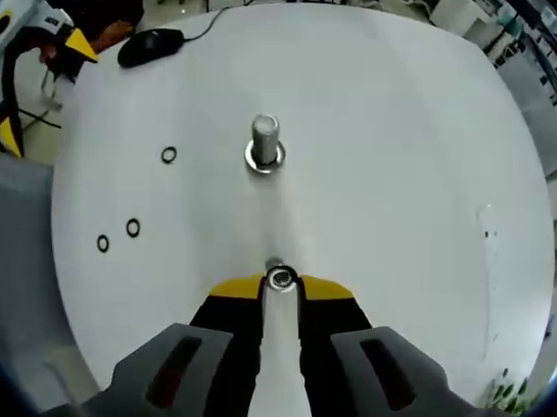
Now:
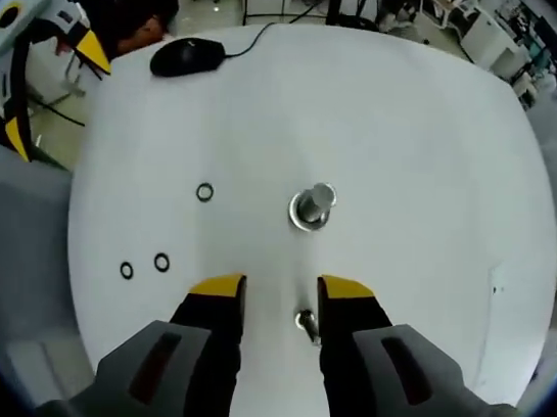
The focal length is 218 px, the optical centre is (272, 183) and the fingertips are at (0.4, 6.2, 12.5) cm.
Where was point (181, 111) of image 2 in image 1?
[147, 92]
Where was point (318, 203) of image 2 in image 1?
[261, 131]
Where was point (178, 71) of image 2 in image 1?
[143, 59]
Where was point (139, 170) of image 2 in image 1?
[111, 147]
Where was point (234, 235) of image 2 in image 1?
[197, 190]
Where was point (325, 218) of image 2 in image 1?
[282, 156]
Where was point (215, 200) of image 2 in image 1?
[178, 160]
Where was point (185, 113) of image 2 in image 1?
[150, 93]
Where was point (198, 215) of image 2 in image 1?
[164, 176]
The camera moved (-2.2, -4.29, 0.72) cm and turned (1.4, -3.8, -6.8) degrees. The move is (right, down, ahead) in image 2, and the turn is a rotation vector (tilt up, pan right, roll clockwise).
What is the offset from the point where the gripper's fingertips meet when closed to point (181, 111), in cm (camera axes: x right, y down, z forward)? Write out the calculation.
In image 1: (147, 92)
Lens distortion: too large to triangulate
Depth ≈ 23.0 cm
Right of the camera ≈ -10.7 cm
Down from the camera ≈ -8.4 cm
Offset = (right, down, depth) - fingertips = (-10.7, -8.4, 23.0) - (0.4, 6.2, 12.5) = (-11.1, -14.6, 10.5) cm
Between the fingers? no
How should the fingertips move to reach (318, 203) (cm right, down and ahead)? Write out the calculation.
In image 1: (261, 131)
Lens distortion: small
With the camera's turn undone = (261, 131) rotated by (-1.4, 3.8, 6.8) degrees = (281, 137)
Parallax in y = 137 - 203 = -66 px
Pixels from centre = 137 - 183 = -46 px
Depth = (focal length * move down - pixels from centre * move ahead) / parallax = (218 * (-4.29) - (-46) * 0.72) / (-66) = (-935.22 - (-33.12)) / (-66) = -902.1 / (-66) = 13.7 cm
Right of the camera = (x - centre x) * depth / focal length = (318 - 272) * 13.7 / 218 = 2.9 cm
Down from the camera = (y - centre y) * depth / focal length = (203 - 183) * 13.7 / 218 = 1.3 cm
Offset = (right, down, depth) - fingertips = (2.9, 1.3, 13.7) - (0.4, 6.2, 12.5) = (2.5, -4.9, 1.2) cm
Between the fingers? no
